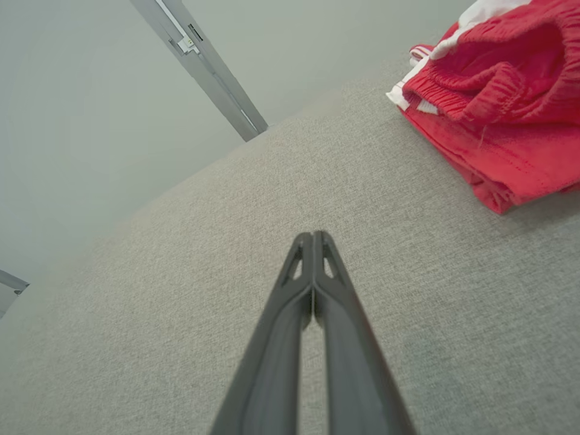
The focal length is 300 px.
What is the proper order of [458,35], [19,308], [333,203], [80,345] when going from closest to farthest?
[458,35]
[333,203]
[80,345]
[19,308]

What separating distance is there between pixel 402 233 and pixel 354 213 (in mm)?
41

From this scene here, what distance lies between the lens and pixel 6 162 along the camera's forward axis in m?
0.695

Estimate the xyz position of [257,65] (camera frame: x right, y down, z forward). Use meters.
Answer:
(-0.065, -0.313, 0.614)

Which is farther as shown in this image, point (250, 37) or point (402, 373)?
point (250, 37)

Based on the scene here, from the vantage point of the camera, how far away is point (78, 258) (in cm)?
48.2

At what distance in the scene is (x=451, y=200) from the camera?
0.184 meters

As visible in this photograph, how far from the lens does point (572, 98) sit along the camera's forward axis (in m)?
0.123

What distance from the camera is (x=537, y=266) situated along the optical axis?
13.9 cm

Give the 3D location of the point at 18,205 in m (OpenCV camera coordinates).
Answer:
(-0.706, -0.032, 0.776)

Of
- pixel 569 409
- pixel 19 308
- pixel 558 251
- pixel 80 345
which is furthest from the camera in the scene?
pixel 19 308

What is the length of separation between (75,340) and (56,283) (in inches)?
7.84

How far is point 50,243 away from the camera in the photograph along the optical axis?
87.3 centimetres

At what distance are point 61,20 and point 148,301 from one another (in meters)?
0.560

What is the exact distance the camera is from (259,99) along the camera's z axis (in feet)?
2.176

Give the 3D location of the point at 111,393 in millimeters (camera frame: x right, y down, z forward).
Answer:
(-145, 144, 241)

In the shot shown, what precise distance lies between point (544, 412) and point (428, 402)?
1.78 inches

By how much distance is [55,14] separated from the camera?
0.515m

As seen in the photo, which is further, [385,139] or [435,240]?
[385,139]

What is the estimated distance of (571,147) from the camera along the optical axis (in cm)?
13.3

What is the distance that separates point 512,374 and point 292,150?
0.264m

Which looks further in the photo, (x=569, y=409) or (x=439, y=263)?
(x=439, y=263)

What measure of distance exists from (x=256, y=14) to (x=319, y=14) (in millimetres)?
119
